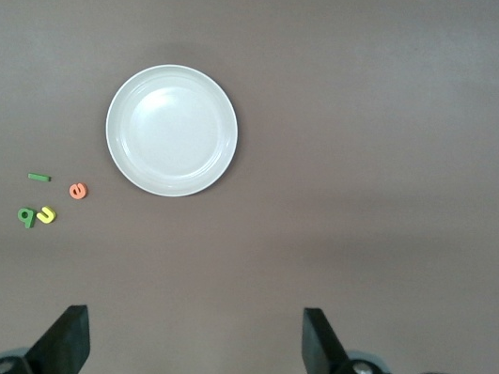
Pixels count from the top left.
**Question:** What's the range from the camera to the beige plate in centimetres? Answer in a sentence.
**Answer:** The camera is 57 cm from the beige plate.

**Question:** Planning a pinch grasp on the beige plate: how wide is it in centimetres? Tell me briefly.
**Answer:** Roughly 20 cm.

